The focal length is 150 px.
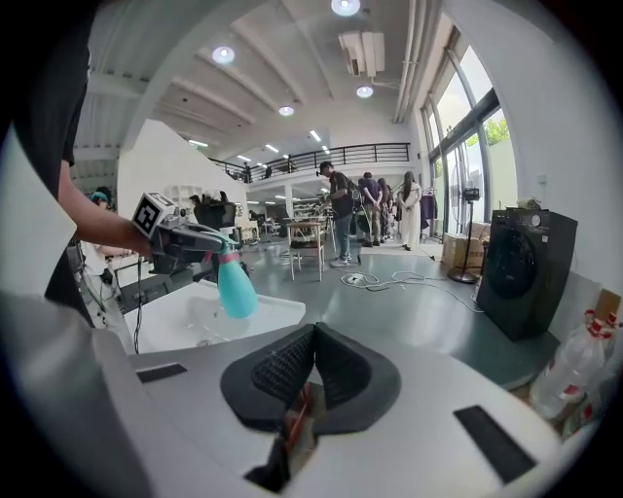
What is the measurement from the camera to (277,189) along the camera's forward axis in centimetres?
688.1

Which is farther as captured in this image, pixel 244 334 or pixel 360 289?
pixel 360 289

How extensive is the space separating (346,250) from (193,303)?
201.7 centimetres

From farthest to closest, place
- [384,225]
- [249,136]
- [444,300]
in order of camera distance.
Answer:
1. [249,136]
2. [384,225]
3. [444,300]

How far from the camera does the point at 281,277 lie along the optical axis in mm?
1994

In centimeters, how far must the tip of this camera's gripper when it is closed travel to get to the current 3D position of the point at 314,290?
154.2

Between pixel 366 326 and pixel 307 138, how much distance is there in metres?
7.987

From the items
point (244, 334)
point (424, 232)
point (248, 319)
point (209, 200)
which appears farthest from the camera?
point (424, 232)

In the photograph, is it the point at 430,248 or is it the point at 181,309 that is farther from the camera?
the point at 430,248

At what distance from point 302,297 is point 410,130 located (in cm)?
701.0

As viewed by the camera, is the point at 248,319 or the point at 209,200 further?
the point at 209,200

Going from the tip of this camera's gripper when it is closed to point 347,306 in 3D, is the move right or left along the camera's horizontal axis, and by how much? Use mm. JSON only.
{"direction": "right", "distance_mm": 310}

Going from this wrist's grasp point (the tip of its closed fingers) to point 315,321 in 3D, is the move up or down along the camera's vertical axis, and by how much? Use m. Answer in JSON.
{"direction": "down", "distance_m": 0.509}

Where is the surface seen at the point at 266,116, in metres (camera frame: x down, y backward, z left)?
(-6.947, -5.874, 2.429)

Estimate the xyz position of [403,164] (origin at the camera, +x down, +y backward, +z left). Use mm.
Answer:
(-3350, -4765, -3506)

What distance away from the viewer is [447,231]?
309.9 centimetres

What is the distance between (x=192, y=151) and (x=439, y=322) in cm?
615.8

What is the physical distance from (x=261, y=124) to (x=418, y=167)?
7.660 m

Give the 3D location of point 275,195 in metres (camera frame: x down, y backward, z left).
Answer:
(-2.847, -7.160, 1.908)

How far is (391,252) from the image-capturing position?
2.872 m

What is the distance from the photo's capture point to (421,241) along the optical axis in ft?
12.178

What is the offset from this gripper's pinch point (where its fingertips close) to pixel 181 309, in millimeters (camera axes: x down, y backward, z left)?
(181, -340, 514)

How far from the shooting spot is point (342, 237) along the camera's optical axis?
85.91 inches

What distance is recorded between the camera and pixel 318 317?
115.0 centimetres

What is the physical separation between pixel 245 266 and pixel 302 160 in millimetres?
6270

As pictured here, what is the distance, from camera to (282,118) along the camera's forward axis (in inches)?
227.61

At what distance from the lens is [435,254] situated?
2.504 m
